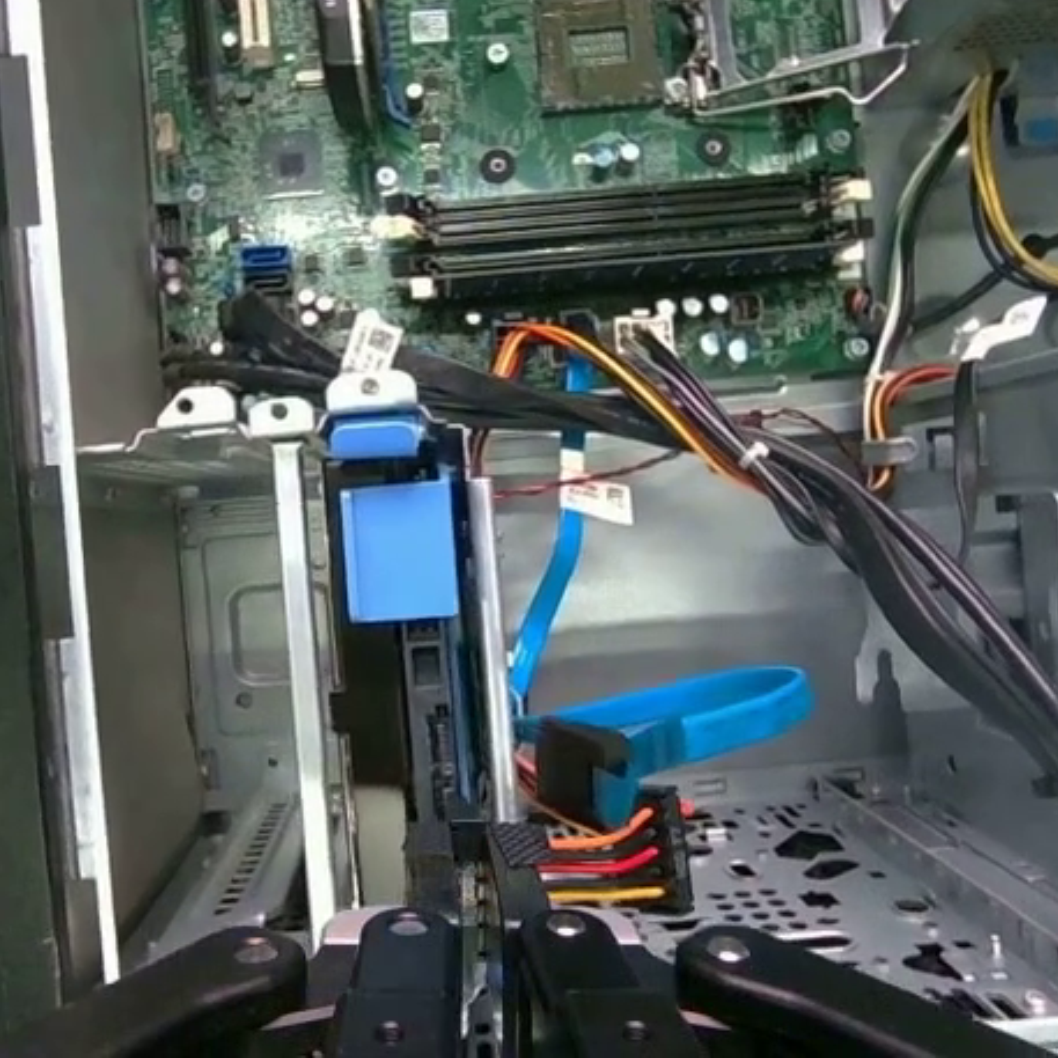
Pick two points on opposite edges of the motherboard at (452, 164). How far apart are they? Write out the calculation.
Physical size ≈ 24.6 cm
Endpoints: (153, 164), (857, 164)
Apparent size = 857 − 153 = 704 px
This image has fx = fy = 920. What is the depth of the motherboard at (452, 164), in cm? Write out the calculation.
Distance = focal length × physical size ÷ apparent size = 920 × 24.6 ÷ 704 = 32.1 cm
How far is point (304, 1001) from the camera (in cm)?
10.4
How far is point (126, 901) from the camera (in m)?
0.216
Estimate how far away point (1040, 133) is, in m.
0.325
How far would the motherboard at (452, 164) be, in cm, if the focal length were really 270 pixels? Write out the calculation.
Distance = focal length × physical size ÷ apparent size = 270 × 24.6 ÷ 704 = 9.4 cm
